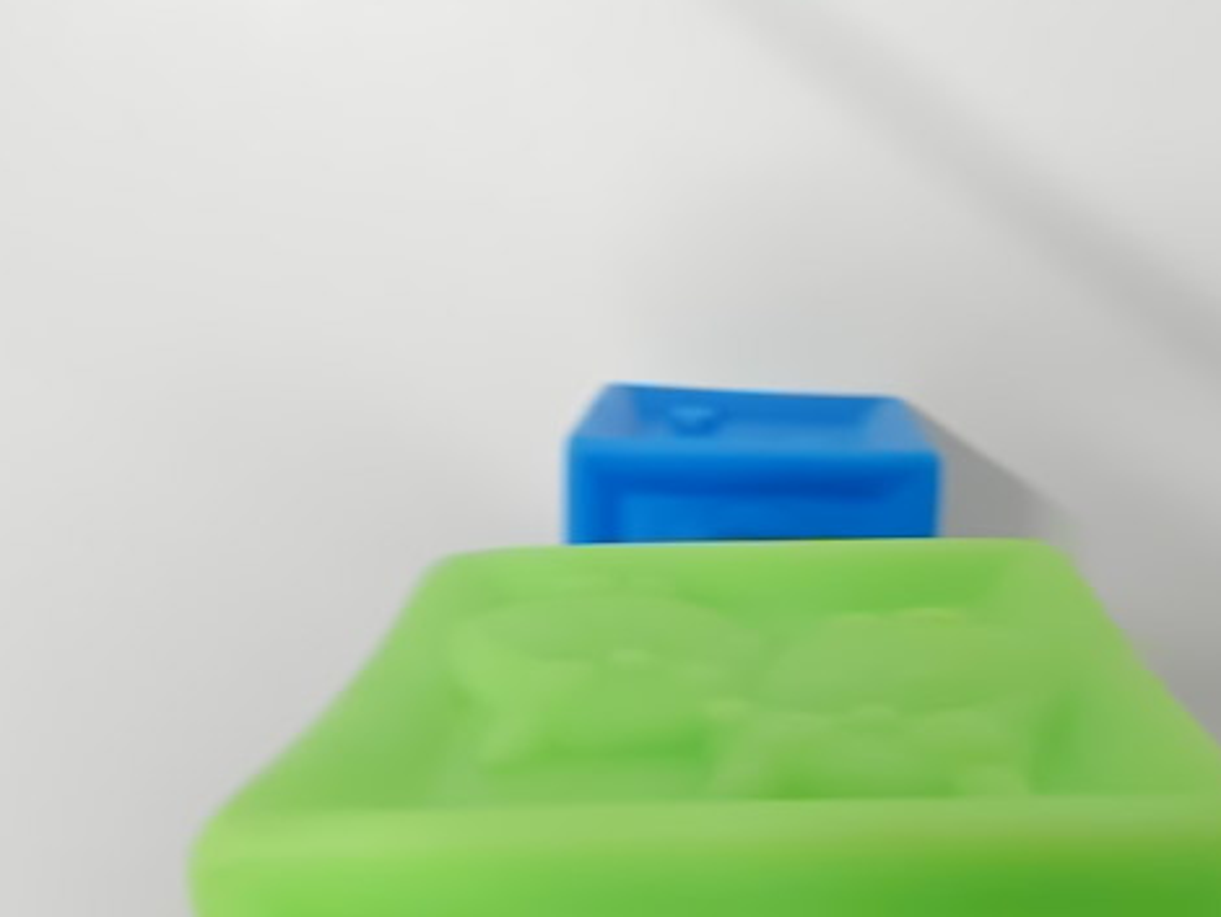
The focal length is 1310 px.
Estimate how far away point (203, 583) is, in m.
0.238
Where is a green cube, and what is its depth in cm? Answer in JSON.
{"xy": [697, 874], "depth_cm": 7.3}
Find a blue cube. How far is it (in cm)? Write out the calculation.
Position in the image: (668, 463)
Edge pixels: (570, 463), (939, 463)
Span in pixels = 939 - 570 = 369 px
Actual span ≈ 5.1 cm
Depth = focal length * actual span / span in pixels = 1310 * 5.1 / 369 = 18.1 cm
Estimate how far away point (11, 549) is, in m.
0.237
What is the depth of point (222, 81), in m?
0.215
